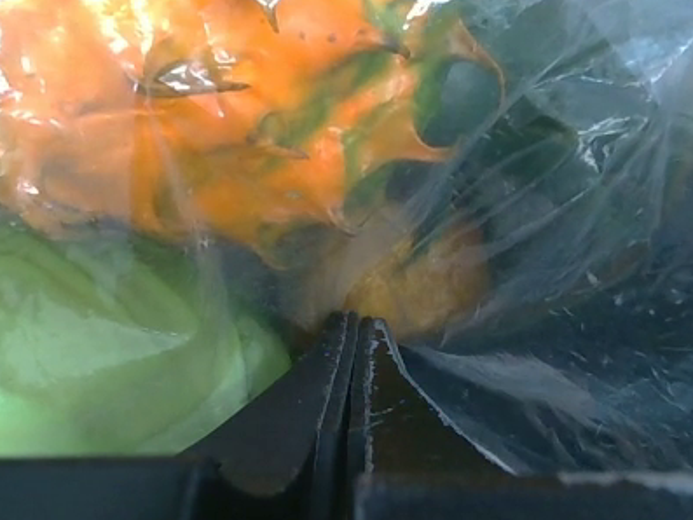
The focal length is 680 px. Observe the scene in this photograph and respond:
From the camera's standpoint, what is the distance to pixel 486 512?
0.032 meters

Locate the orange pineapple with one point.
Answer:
(229,58)

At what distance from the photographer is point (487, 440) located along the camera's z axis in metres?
0.129

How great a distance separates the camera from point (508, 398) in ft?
0.436

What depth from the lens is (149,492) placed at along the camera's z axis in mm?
34

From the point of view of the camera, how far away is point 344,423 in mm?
90

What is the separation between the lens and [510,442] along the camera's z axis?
13.0cm

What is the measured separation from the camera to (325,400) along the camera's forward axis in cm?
9.7

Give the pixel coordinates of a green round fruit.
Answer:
(20, 337)
